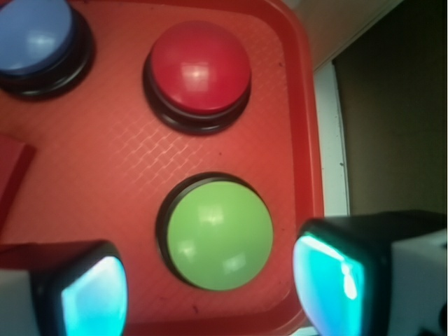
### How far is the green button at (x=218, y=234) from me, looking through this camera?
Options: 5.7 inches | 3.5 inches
5.7 inches

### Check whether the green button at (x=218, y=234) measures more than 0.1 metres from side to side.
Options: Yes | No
No

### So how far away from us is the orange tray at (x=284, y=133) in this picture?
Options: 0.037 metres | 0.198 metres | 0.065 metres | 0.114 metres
0.198 metres

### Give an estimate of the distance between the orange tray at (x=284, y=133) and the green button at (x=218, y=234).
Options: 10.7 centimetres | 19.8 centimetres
10.7 centimetres

